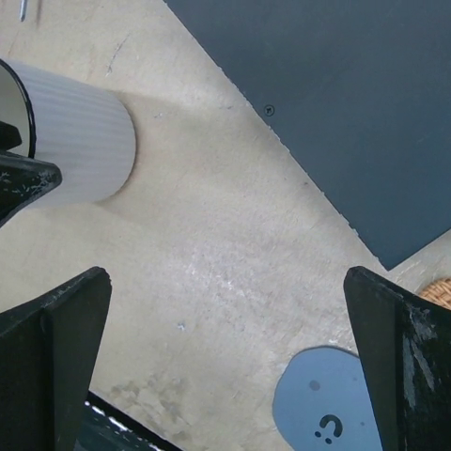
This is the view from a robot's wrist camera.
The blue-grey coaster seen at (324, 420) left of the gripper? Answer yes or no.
no
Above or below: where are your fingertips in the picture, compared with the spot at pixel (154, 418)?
above
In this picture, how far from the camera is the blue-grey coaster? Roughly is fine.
263 mm
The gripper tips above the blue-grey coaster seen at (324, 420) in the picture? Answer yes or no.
yes
